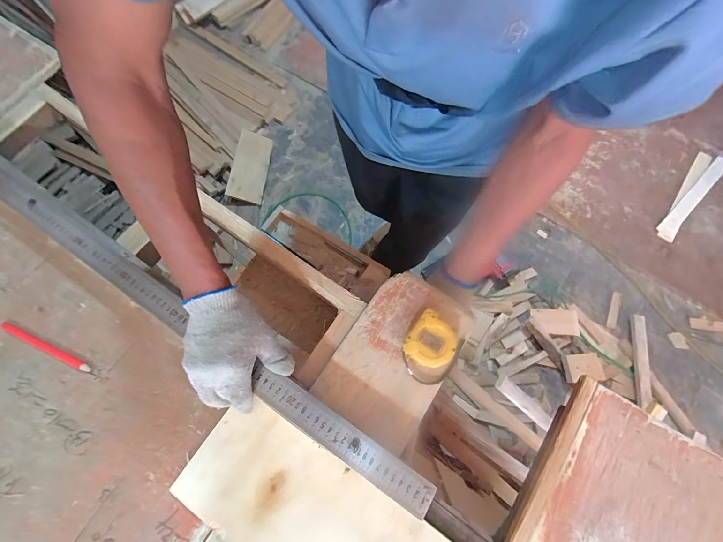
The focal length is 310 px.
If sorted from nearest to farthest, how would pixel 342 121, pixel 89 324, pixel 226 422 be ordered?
pixel 226 422, pixel 89 324, pixel 342 121

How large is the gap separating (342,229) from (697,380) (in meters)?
1.508

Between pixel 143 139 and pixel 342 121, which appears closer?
pixel 143 139

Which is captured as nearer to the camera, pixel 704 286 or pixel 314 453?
pixel 314 453

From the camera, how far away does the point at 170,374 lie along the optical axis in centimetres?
43.5

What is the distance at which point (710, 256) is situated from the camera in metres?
1.364

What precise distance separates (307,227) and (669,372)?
1468mm

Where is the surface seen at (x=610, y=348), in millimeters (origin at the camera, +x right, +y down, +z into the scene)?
(984, 305, 1215)

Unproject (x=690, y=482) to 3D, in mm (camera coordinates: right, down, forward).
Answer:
(410, 263, 383)

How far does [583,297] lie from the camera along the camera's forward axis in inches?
50.29

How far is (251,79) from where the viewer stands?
4.706ft

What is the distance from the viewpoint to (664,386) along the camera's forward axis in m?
1.138

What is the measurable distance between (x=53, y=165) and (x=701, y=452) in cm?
183.0

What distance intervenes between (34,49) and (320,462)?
2.851 ft

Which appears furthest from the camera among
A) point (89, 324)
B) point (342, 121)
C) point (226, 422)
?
point (342, 121)

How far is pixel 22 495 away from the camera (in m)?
0.389

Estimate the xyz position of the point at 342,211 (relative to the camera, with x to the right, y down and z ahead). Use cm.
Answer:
(-8.2, -26.4, 136.0)

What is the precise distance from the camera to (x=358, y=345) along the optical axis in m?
0.439

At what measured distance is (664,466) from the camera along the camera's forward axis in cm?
38.8

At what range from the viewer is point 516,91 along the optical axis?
28.2 cm

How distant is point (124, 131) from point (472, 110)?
342 mm

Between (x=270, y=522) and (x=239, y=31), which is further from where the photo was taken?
(x=239, y=31)

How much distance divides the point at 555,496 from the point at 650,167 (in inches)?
68.29
